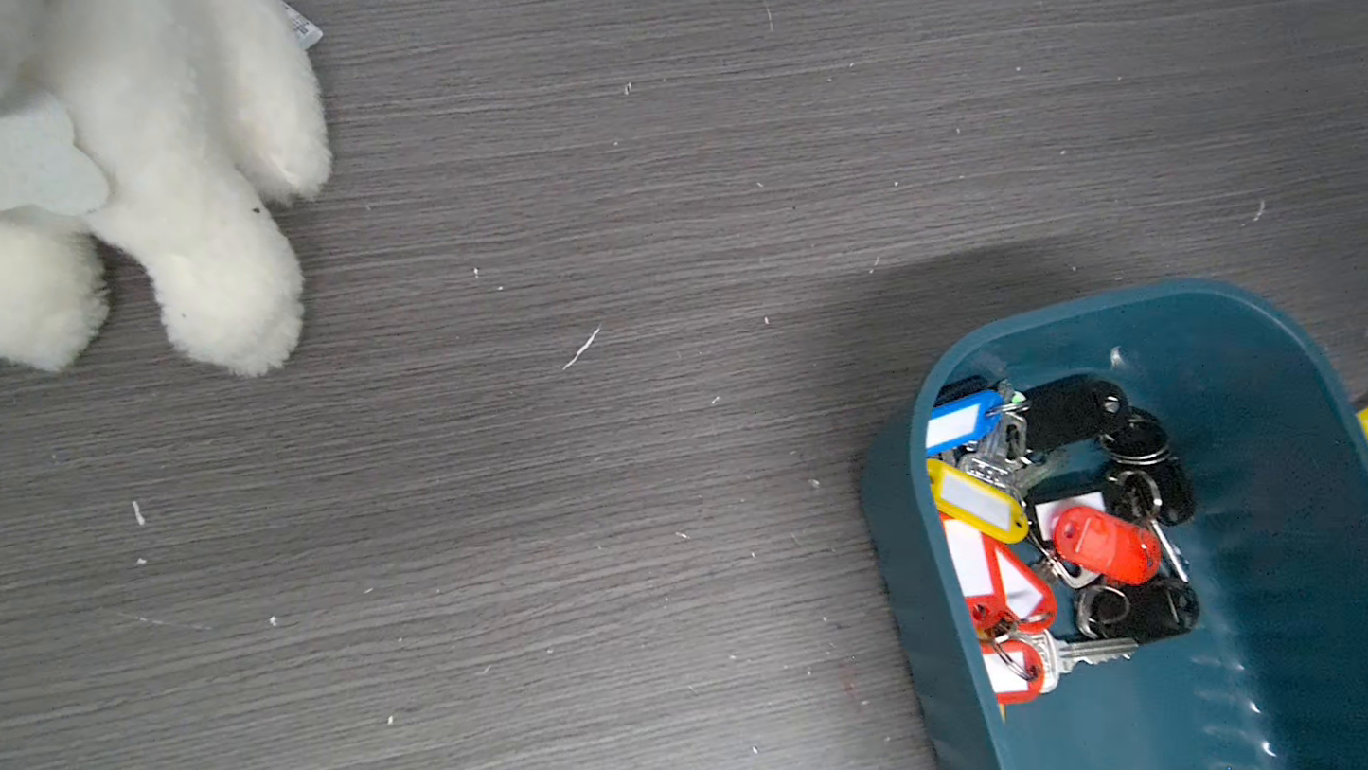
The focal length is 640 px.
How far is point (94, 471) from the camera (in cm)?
25.2
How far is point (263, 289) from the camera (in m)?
0.237
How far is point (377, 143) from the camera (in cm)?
28.9
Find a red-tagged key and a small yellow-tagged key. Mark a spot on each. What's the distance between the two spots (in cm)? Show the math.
Red-tagged key: pixel (1101, 545), depth ≈ 25.9 cm
Small yellow-tagged key: pixel (968, 497), depth ≈ 25.7 cm
Difference across the image ≈ 5.9 cm
Depth difference = 25.9 - 25.7 = 0.2 cm
Distance = sqrt(difference across the image^2 + depth difference^2) = sqrt(5.9^2 + 0.2^2) = 5.9 cm
